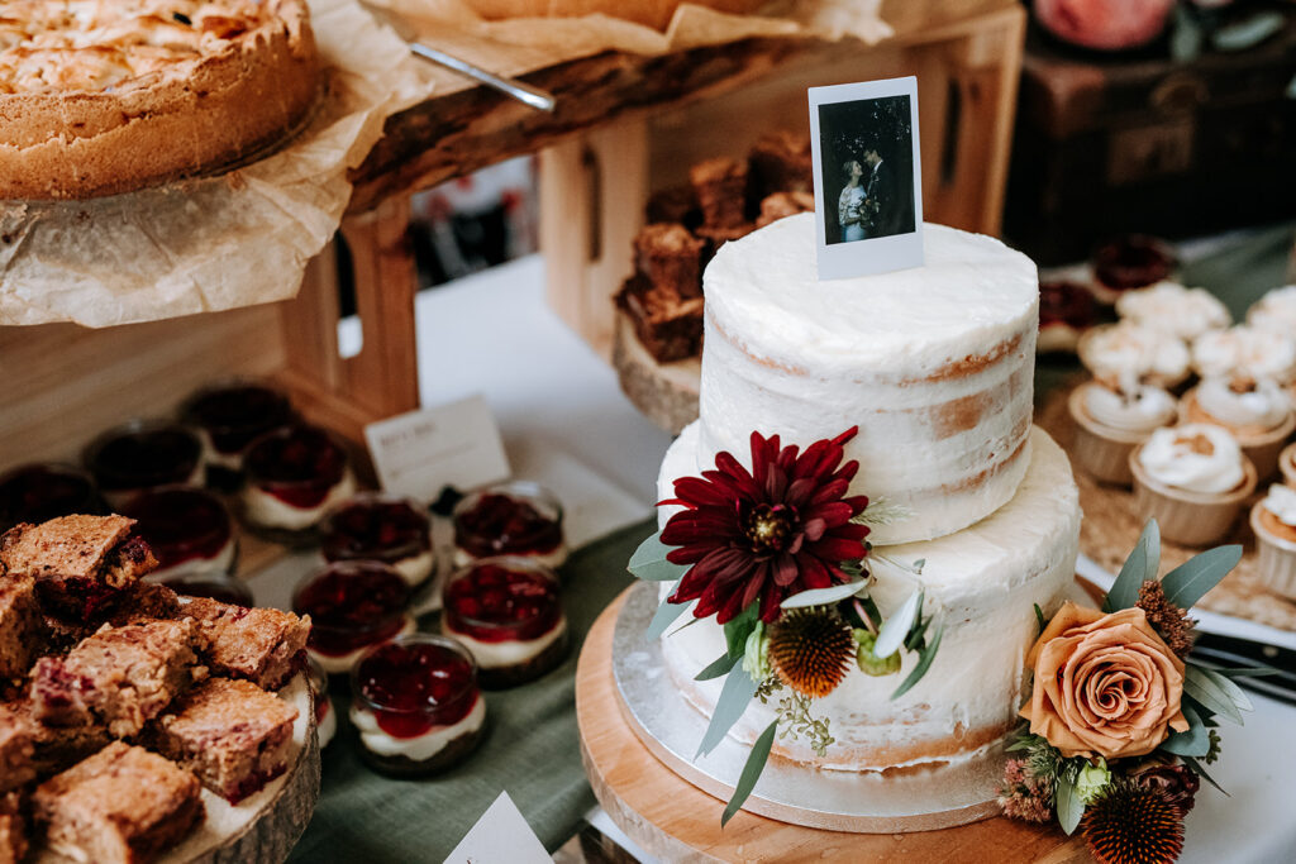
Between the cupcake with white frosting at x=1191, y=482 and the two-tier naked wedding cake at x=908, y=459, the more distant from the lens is the cupcake with white frosting.
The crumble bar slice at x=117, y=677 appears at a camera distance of 73.5 cm.
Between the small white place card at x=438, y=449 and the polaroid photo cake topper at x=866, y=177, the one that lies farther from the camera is the small white place card.
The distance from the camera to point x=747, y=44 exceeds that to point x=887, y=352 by 32.9 cm.
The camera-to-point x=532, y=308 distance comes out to 142.3 cm.
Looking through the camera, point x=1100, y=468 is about 113.2 cm away.
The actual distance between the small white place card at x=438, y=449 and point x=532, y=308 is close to 29.7 cm.
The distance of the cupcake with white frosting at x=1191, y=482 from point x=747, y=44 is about 35.2 cm.
